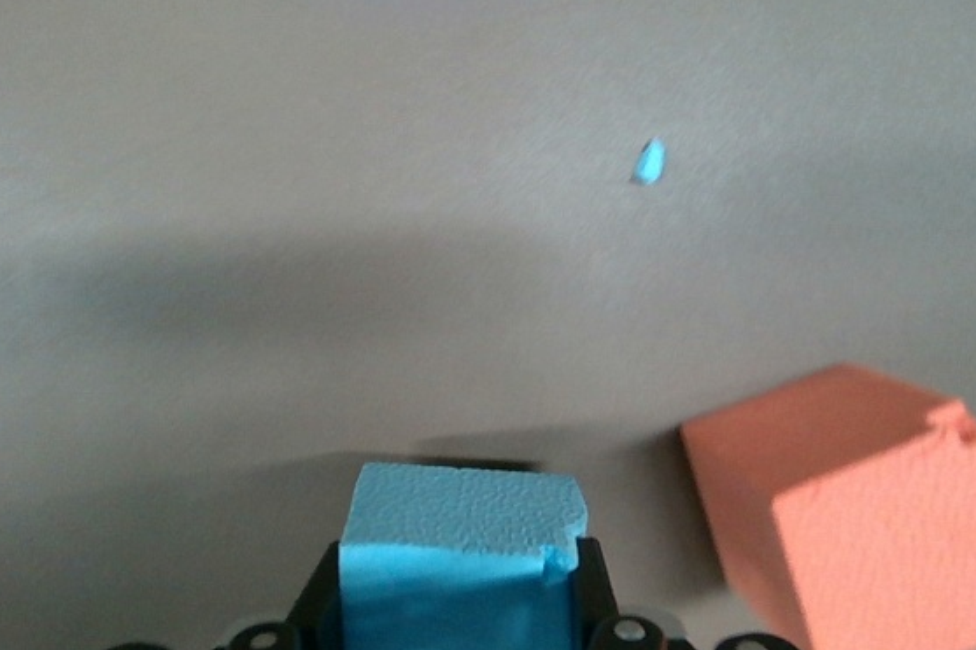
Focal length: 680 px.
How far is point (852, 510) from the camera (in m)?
0.164
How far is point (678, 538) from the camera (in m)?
0.220
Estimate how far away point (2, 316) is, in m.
0.191
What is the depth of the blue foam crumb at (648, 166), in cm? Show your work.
True span ≈ 1.4 cm
Endpoints: (643, 184), (658, 139)
Span in the image = √((658 − 643)² + (184 − 139)²) = 47 px
Distance from the camera = focal length × true span / span in the image = 680 × 1.4 / 47 = 20.3 cm
